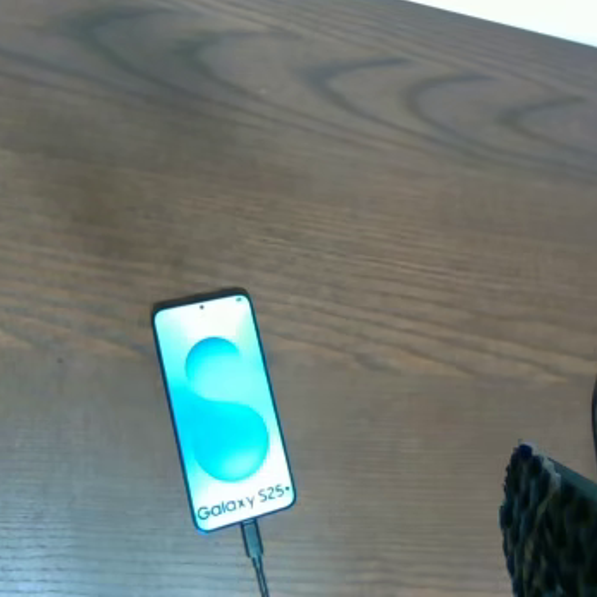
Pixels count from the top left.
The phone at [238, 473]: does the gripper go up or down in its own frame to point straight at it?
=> down
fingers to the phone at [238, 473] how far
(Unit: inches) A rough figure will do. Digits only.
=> 12
